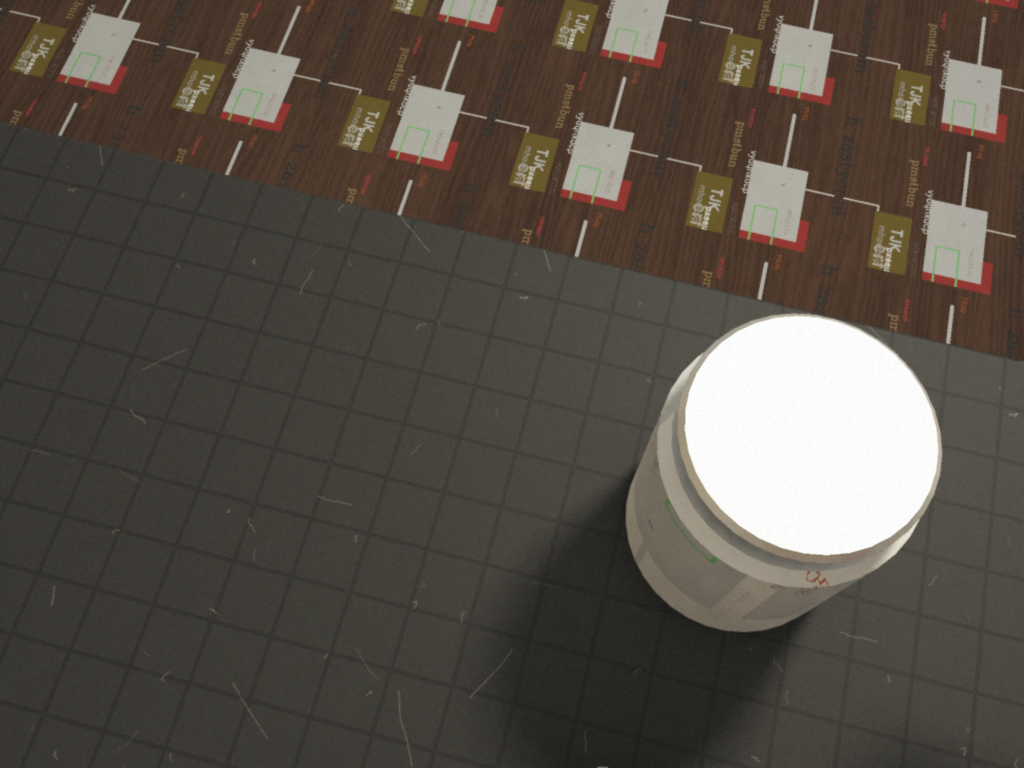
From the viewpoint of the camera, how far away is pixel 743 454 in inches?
11.47

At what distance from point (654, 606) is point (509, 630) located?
0.055m

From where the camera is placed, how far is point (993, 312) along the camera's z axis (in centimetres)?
130.8

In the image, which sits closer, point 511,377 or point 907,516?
point 907,516

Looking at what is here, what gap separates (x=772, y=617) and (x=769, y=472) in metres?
0.080

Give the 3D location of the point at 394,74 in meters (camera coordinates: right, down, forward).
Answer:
(-0.164, -0.431, 1.437)

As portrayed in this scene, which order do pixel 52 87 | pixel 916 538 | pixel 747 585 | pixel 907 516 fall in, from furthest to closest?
1. pixel 52 87
2. pixel 916 538
3. pixel 747 585
4. pixel 907 516

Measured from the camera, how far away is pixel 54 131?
1.395 metres

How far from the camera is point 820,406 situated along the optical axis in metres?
0.297

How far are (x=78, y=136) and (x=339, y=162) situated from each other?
1.170 ft

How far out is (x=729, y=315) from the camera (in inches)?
16.93

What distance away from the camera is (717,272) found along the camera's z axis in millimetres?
1325

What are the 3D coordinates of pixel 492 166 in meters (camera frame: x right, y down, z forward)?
(-0.026, -0.292, 1.382)

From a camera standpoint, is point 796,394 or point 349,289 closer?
point 796,394

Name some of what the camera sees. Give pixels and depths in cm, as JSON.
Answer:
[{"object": "jar", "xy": [781, 472], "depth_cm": 29.0}]

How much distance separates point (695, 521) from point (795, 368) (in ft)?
0.175

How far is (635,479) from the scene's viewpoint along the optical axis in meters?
0.372

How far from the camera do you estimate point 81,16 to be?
146.9cm
